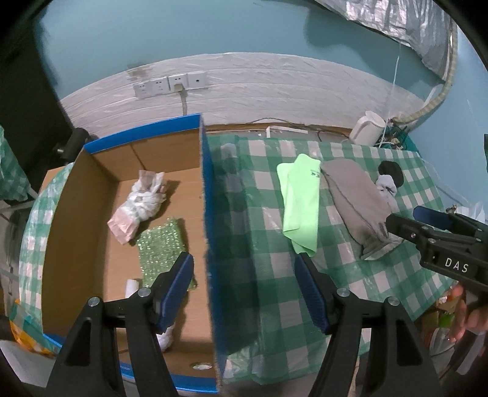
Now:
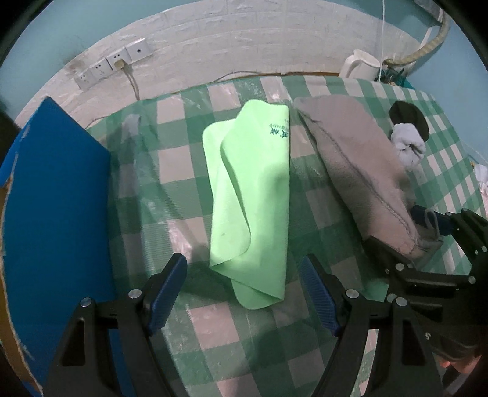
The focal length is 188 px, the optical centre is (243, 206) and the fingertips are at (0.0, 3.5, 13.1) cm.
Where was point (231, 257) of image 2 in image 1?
[292, 229]
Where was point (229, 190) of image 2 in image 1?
[293, 198]
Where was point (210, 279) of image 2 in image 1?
[281, 238]
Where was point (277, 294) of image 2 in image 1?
[313, 250]
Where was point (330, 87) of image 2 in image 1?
[343, 150]
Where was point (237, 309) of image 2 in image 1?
[293, 255]
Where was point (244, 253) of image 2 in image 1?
[298, 229]
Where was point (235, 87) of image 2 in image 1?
[294, 144]
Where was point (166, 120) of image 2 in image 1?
[255, 154]
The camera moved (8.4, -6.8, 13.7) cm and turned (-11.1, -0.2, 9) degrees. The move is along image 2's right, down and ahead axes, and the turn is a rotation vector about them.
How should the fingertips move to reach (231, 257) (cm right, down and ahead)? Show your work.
Same point in image 1: (292, 229)
Lens distortion: small
Corrected for the turn = (292, 229) rotated by (11.1, 0.2, -9) degrees = (293, 185)
Disparity in y = 185 − 257 = -72 px
Pixels from centre = 185 − 206 = -21 px
Depth = (focal length × move down − pixels from centre × move ahead) / disparity = (188 × (-6.8) − (-21) × 13.7) / (-72) = (-1278.4 − (-287.7)) / (-72) = -990.7 / (-72) = 13.8 cm
Right of the camera ≈ -0.8 cm
Down from the camera ≈ 3.9 cm
From the fingertips = (right, down, depth) − fingertips = (-0.8, 3.9, 13.8) − (0.0, 3.5, 13.1) = (-0.8, 0.4, 0.7) cm
Between the fingers? maybe
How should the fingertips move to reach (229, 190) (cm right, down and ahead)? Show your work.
Same point in image 1: (293, 198)
Lens distortion: small
Corrected for the turn = (293, 198) rotated by (11.1, 0.2, -9) degrees = (290, 153)
Disparity in x = 290 − 229 = 61 px
Pixels from centre = 290 − 243 = 47 px
Depth = (focal length × move right − pixels from centre × move ahead) / disparity = (188 × 8.4 − 47 × 13.7) / 61 = (1579.2 − 643.9) / 61 = 935.3 / 61 = 15.3 cm
Right of the camera = (x − centre x) × depth / focal length = (229 − 243) × 15.3 / 188 = -1.1 cm
Down from the camera = (y − centre y) × depth / focal length = (190 − 206) × 15.3 / 188 = -1.3 cm
From the fingertips = (right, down, depth) − fingertips = (-1.1, -1.3, 15.3) − (0.0, 3.5, 13.1) = (-1.1, -4.8, 2.2) cm
Between the fingers? no
